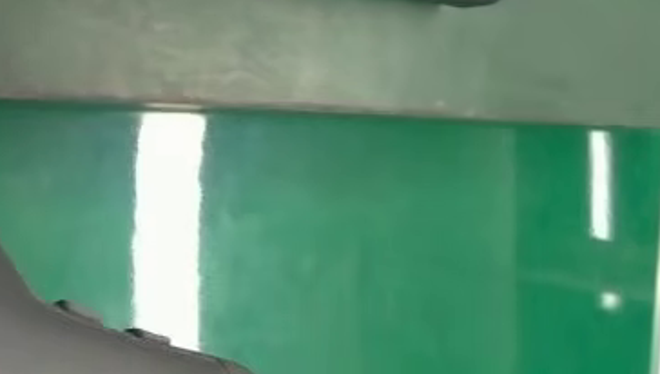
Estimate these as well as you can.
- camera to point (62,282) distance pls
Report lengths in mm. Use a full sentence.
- Relative to the camera, point (62,282) sits at a depth of 291 millimetres.
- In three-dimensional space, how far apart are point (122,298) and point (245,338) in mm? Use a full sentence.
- In the real scene, point (122,298) and point (245,338) are separated by 60 millimetres, point to point.
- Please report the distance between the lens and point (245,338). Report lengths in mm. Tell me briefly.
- The scene depth at point (245,338) is 343 millimetres.
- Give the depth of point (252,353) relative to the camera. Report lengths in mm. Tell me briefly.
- In camera coordinates, point (252,353) has a depth of 345 millimetres.
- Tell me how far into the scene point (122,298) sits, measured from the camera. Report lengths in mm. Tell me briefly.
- Measured from the camera, point (122,298) is 305 millimetres away.
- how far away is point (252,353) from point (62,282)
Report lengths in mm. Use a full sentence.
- Measured point to point, point (62,282) and point (252,353) are 89 millimetres apart.
